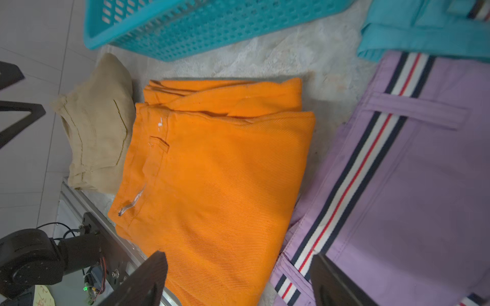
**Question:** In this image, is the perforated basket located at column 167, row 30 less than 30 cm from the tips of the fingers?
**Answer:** yep

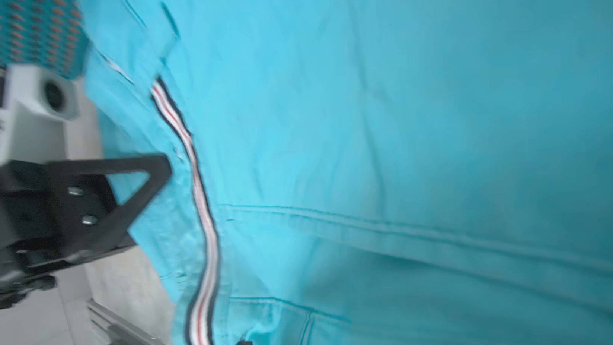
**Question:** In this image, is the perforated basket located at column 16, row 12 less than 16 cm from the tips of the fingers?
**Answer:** nope

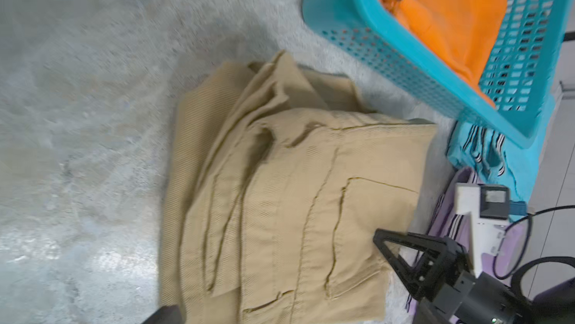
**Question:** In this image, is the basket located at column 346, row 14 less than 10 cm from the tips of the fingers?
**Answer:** nope

